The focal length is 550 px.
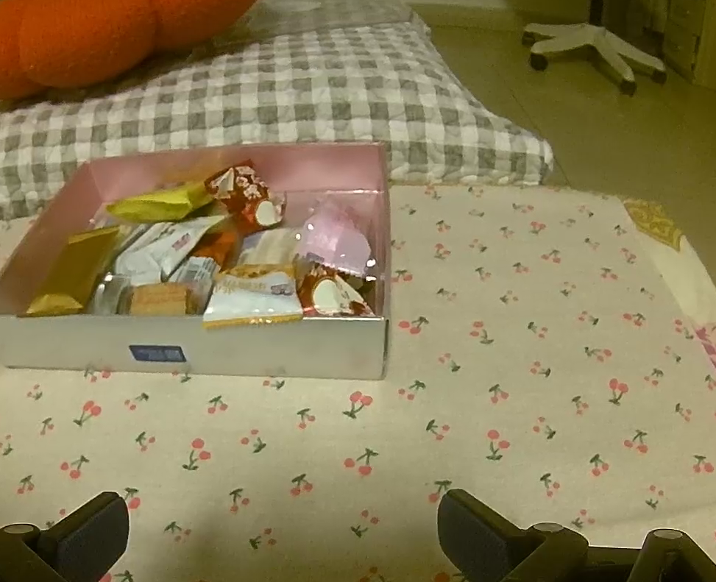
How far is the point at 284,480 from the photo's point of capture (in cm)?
24.9

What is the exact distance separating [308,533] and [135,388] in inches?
5.31

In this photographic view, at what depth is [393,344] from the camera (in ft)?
1.039

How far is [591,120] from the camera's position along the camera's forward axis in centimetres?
143.0

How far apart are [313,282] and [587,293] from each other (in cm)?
18.9

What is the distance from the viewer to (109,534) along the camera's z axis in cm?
10.1

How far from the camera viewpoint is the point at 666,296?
353 mm

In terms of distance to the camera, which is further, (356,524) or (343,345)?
(343,345)

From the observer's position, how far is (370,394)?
0.948 ft

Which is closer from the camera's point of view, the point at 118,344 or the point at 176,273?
the point at 118,344

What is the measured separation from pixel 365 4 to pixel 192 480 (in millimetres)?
668

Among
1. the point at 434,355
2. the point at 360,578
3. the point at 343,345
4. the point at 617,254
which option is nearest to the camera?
the point at 360,578

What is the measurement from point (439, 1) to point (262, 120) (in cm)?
195.4

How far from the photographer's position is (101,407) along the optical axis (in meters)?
0.282

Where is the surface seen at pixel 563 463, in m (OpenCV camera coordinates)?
(0.106, 0.083, 0.255)

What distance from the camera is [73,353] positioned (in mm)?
292

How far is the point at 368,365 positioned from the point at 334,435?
0.138 ft

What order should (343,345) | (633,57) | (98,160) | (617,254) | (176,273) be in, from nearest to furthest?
(343,345) < (176,273) < (617,254) < (98,160) < (633,57)

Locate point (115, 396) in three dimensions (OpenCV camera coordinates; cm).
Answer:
(-13.8, 5.9, 28.8)

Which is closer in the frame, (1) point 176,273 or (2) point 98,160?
(1) point 176,273

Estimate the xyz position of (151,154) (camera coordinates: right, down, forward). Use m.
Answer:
(-0.165, -0.116, 0.420)

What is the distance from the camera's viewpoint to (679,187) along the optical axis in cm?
118.8

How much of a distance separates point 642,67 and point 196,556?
83.00 inches
